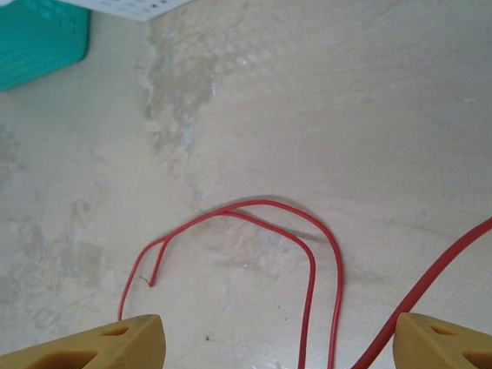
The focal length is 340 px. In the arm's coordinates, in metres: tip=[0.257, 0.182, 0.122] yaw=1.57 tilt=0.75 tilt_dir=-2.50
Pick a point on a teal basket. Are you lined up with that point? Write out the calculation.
Teal basket: at (43, 31)
Going straight down, the gripper lands at: (377, 286)
Error right in the image: about -0.268 m
Error up in the image: about 0.207 m
Image right, in the arm's axes = (cos(yaw), sin(yaw)) = (cos(1.57), sin(1.57)) = (0.001, 1.000)
Image up, in the arm's axes = (-sin(yaw), cos(yaw)) = (-1.000, 0.001)
Move = error right * image right + error up * image up = -0.268 * (0.001, 1.000) + 0.207 * (-1.000, 0.001) = (-0.207, -0.268) m
New position = tip + move = (0.257, 0.182) + (-0.207, -0.268) = (0.050, -0.086) m
Length of the move = sqrt((-0.207)^2 + (-0.268)^2) = 0.339 m
Lined up (within 0.02 m)? 0.339 >= 0.02, so no
